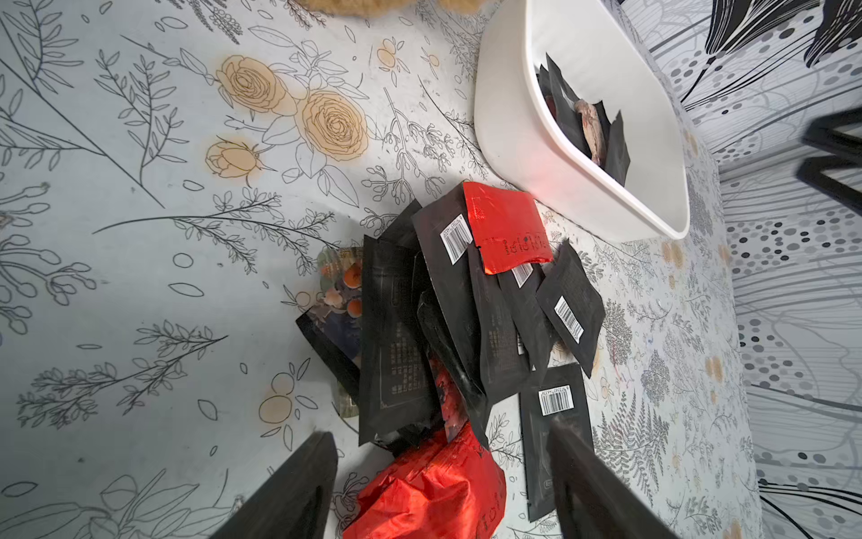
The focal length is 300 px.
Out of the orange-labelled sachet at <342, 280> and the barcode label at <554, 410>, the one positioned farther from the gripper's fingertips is the barcode label.
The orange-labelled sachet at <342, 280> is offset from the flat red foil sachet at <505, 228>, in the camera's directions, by 8.6 centimeters left, 2.9 centimeters down and 5.6 centimeters back.
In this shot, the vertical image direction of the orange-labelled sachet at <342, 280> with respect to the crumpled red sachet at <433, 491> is up.
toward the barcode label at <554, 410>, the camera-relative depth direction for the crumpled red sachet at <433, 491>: farther
